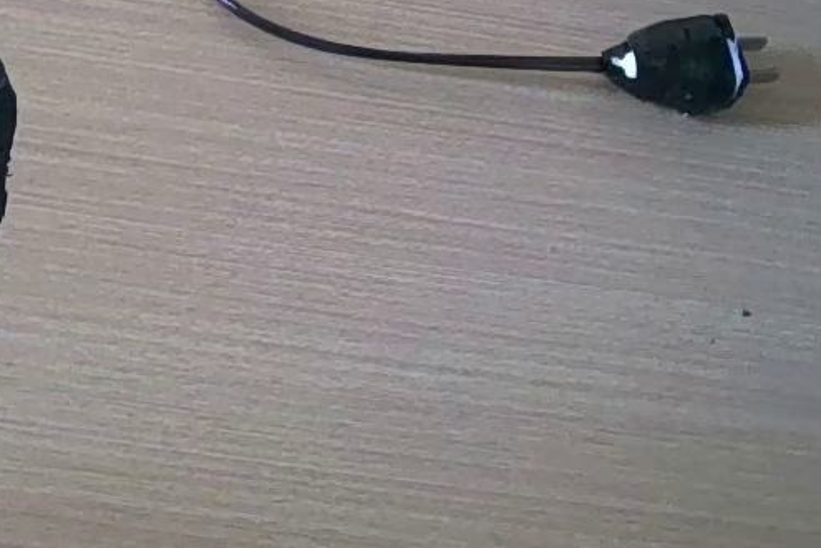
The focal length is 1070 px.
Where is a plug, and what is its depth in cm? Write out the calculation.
Location: (677, 67)
Opposite edges: (680, 19), (695, 113)
Size in pixels = sqrt((695 - 680)^2 + (113 - 19)^2) = 95 px
Physical size: about 3.3 cm
Distance from the camera = focal length * physical size / size in pixels = 1070 * 3.3 / 95 = 37.2 cm
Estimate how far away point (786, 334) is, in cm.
33.0
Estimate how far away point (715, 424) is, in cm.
31.1
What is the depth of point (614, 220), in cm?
34.4
